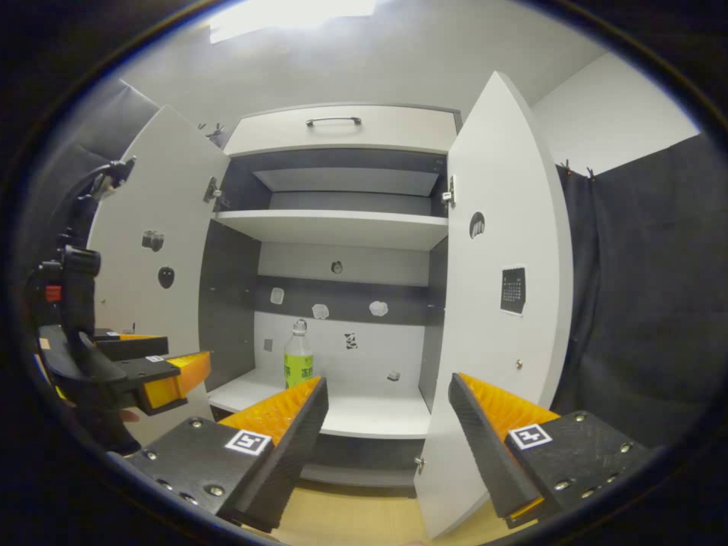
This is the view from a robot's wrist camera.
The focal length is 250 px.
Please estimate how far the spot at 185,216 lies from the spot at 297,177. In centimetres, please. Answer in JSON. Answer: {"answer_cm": 34}
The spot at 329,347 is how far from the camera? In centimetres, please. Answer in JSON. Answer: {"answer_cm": 64}
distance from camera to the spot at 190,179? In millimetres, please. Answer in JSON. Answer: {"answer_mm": 319}
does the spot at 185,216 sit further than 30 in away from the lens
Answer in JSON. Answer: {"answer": false}
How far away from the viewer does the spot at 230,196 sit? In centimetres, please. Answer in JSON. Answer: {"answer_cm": 47}
